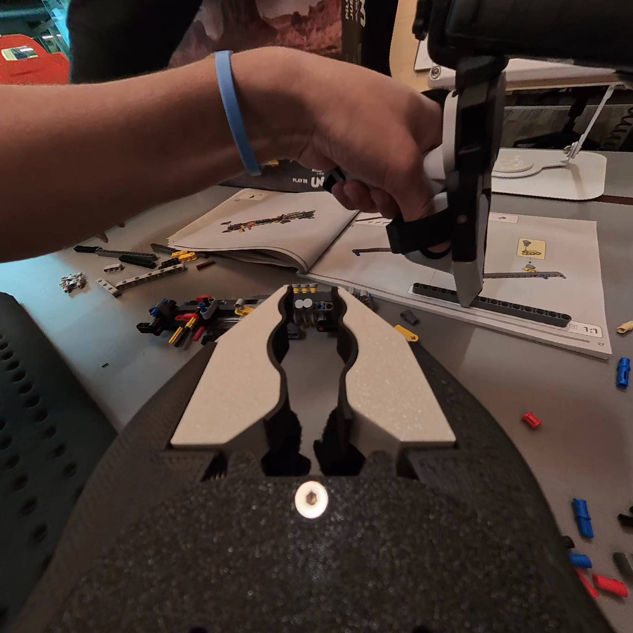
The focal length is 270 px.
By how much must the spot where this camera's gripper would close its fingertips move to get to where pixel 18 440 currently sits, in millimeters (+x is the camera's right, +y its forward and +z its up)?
(-213, 38, -105)

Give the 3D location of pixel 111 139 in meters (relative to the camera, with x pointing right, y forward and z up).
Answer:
(-0.125, 0.162, 0.108)

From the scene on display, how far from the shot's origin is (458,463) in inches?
2.32

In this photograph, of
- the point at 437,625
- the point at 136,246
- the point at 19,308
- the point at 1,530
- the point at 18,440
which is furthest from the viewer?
the point at 136,246

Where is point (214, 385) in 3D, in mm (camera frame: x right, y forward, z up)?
(-30, 78, -20)

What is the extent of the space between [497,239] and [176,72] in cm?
32.3

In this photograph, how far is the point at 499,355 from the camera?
0.674ft

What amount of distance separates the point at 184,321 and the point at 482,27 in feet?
0.955

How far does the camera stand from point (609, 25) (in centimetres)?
10.7

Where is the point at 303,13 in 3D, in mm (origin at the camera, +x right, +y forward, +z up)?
(-15, 305, 348)

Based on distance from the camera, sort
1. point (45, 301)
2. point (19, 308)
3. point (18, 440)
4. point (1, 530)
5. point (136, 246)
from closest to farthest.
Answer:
point (1, 530) < point (18, 440) < point (19, 308) < point (45, 301) < point (136, 246)

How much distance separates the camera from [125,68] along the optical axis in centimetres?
35.8

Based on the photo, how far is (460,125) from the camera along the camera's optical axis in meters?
0.139

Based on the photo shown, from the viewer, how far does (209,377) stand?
8.0cm

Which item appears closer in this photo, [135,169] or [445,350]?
[135,169]

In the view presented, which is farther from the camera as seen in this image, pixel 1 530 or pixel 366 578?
pixel 1 530

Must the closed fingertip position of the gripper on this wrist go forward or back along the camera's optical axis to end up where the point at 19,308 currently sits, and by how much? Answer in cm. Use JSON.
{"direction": "forward", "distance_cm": 16.9}

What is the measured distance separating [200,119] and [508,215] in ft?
1.139

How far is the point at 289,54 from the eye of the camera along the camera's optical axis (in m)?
0.155

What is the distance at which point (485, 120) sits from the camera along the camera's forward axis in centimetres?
13.4

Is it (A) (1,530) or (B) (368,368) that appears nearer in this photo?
(B) (368,368)

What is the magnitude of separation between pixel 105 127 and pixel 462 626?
0.805 ft

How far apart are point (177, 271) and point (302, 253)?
17.5cm

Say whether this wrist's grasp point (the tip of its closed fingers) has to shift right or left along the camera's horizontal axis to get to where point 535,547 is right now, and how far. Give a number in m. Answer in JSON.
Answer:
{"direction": "right", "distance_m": 0.039}

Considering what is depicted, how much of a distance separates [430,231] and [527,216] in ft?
0.755

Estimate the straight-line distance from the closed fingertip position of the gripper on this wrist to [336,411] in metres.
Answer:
0.096

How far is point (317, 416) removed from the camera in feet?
0.636
